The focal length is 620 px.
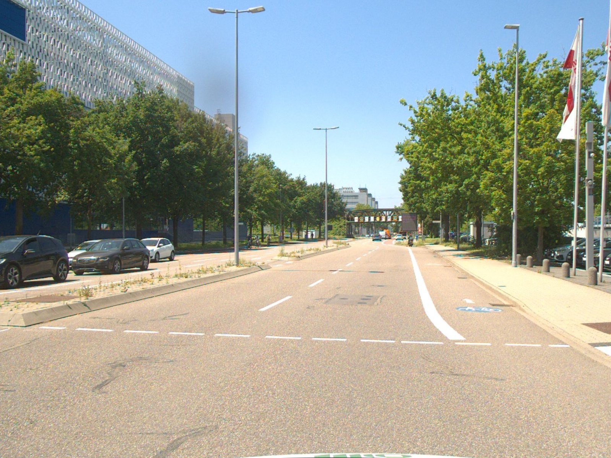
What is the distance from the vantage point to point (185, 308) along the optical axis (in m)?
12.6

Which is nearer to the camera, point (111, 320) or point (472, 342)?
point (472, 342)

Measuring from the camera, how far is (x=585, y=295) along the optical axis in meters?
14.5

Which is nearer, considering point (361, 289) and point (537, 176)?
point (361, 289)

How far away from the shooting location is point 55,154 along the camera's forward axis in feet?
140

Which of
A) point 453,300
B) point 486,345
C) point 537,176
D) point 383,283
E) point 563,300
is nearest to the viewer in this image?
point 486,345

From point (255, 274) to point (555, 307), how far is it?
12.1m

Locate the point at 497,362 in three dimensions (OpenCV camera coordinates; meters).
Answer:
(2.32, 1.54, 7.37)

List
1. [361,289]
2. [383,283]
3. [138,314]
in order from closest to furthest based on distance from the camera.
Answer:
[138,314], [361,289], [383,283]

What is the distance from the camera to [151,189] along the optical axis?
196ft

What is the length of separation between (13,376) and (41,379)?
305mm

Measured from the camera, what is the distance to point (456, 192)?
129ft

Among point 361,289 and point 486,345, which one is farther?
point 361,289

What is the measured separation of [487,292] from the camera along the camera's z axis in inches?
669

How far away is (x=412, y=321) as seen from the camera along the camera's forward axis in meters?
11.0

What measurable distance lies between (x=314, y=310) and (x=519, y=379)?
248 inches

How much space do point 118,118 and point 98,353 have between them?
181ft

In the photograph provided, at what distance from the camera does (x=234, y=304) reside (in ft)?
44.0

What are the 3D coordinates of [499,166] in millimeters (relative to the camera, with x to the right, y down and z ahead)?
(9075, -2770, 28466)

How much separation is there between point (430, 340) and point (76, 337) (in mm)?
5140

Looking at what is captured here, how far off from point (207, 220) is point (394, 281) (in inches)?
2383

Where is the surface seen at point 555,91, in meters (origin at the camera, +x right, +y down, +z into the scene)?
(14.10, -7.42, 34.28)

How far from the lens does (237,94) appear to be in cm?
2544
